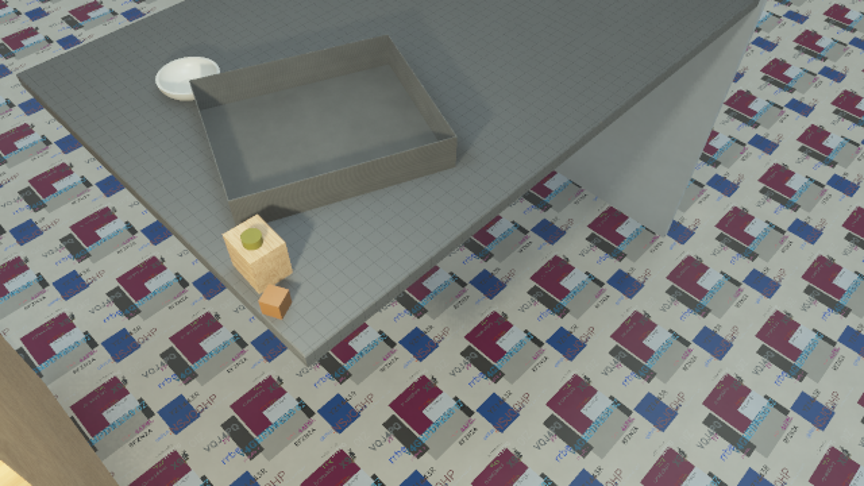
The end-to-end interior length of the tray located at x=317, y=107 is 36.0 cm.
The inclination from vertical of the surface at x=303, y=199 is 0 degrees.
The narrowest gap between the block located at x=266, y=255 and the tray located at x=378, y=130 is 4.3 cm.
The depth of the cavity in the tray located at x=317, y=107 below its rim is 6.5 cm.
